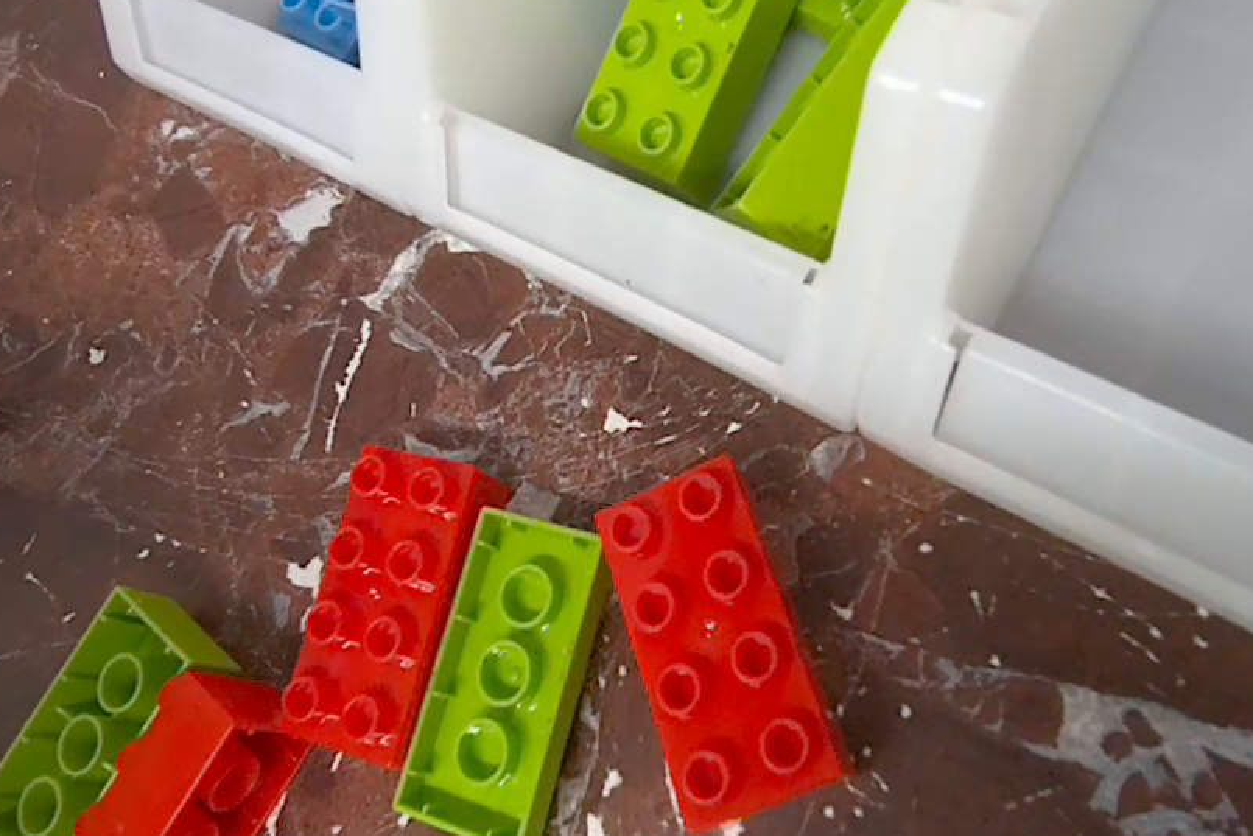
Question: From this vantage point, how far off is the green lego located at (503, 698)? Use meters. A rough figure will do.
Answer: 0.23 meters.

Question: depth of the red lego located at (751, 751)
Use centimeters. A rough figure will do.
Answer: 20 centimeters.

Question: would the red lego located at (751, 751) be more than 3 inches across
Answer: No.

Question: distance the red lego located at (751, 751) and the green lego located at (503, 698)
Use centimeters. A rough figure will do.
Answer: 6 centimeters.

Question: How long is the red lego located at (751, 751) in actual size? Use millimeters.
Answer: 63 millimeters.

